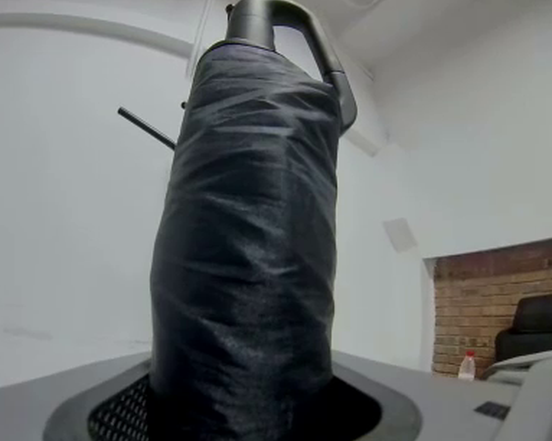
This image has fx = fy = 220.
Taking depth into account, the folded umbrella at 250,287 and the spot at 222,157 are 0.04 m apart.
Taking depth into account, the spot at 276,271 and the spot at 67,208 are 0.66 m apart.
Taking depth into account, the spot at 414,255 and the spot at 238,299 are 1.54 m apart.
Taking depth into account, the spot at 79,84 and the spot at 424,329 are 2.04 m apart.
